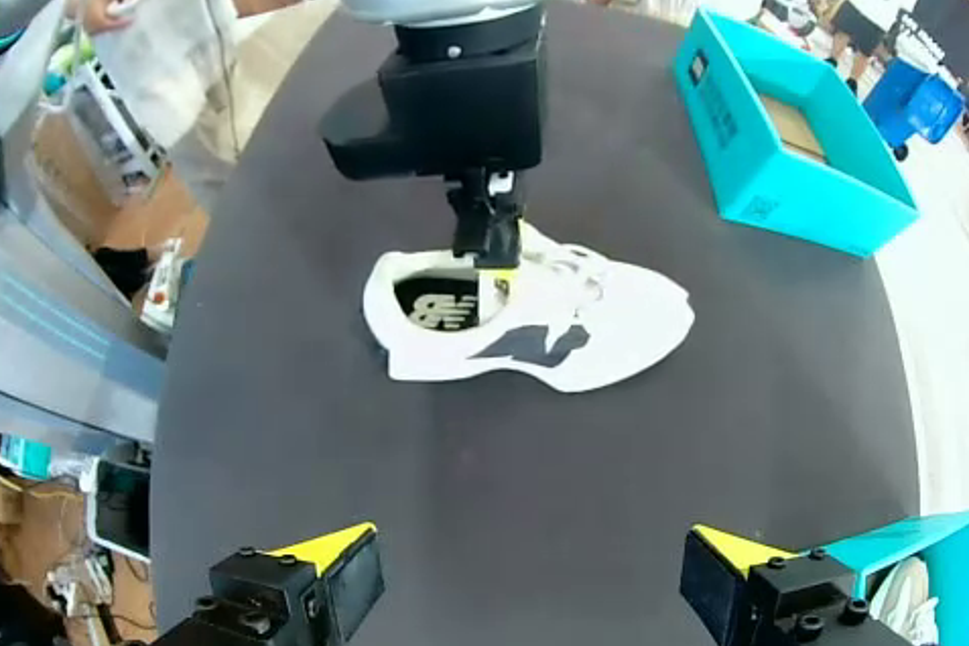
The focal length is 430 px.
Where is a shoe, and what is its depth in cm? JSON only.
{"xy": [557, 315], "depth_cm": 32.2}
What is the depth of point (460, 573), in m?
0.34
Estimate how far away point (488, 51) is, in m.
0.13
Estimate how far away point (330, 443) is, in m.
0.35
